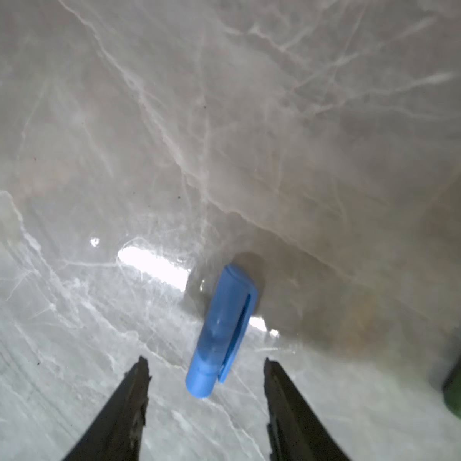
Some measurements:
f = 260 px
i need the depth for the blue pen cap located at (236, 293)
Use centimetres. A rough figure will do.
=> 10
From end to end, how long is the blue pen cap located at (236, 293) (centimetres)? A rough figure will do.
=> 6
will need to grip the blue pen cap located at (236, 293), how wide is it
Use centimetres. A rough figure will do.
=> 2
